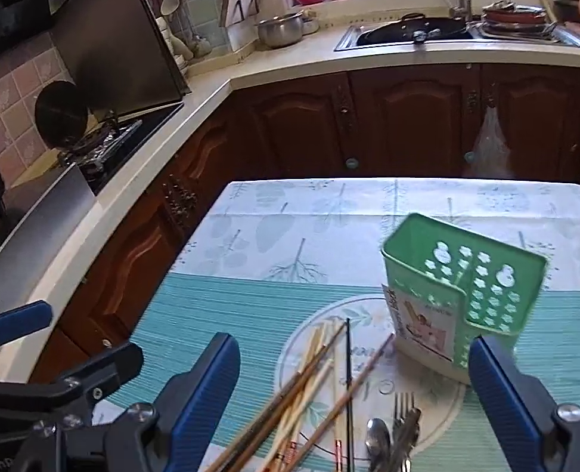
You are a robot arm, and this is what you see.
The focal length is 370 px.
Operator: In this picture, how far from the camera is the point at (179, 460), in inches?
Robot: 2.8 inches
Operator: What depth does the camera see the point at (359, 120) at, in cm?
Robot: 98.2 centimetres
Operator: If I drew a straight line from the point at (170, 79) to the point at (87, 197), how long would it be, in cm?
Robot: 47.4 centimetres
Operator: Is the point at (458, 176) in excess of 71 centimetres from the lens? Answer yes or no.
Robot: yes
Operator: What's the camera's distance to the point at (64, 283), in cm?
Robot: 48.4 centimetres
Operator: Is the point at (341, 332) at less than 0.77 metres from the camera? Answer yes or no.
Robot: yes
